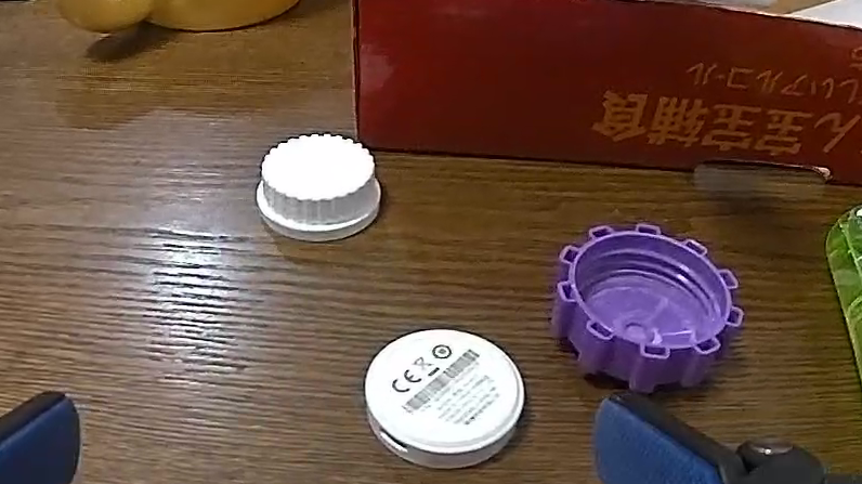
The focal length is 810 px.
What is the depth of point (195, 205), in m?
0.278
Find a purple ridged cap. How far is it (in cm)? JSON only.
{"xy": [649, 306], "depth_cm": 22.1}
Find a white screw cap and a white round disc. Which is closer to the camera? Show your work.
White screw cap: pixel (318, 187), depth ≈ 25.8 cm
White round disc: pixel (443, 396), depth ≈ 19.8 cm
Compare the depths: 19.8 < 25.8
Closer: white round disc
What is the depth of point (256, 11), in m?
0.388
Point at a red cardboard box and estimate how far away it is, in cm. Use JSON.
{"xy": [701, 112], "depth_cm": 27.1}
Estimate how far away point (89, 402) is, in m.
0.209
